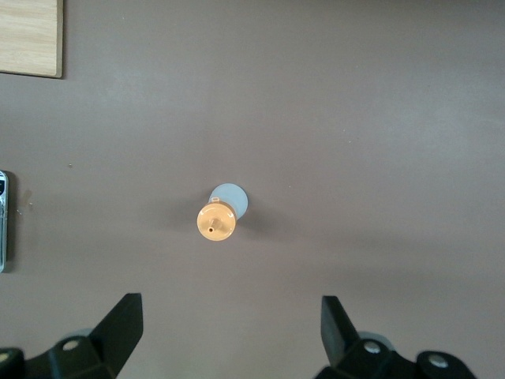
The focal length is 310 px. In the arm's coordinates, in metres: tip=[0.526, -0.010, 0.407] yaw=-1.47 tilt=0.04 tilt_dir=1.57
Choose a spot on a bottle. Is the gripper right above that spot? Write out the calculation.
Bottle: at (222, 214)
Spot straight below the gripper: (254, 198)
Gap right in the picture: about -0.039 m
Gap up in the picture: about 0.000 m
Picture right, in the arm's axes = (cos(yaw), sin(yaw)) = (cos(-1.47), sin(-1.47)) = (0.101, -0.995)
Picture up, in the arm's axes = (-sin(yaw), cos(yaw)) = (0.995, 0.101)
Move = gap right * picture right + gap up * picture up = -0.039 * (0.101, -0.995) + 0.000 * (0.995, 0.101) = (-0.004, 0.039) m
Goal = tip + move = (0.526, -0.010) + (-0.004, 0.039) = (0.522, 0.029) m
Length of the move = sqrt((-0.004)^2 + 0.039^2) = 0.039 m
Lined up (within 0.02 m)? 0.039 >= 0.02, so no
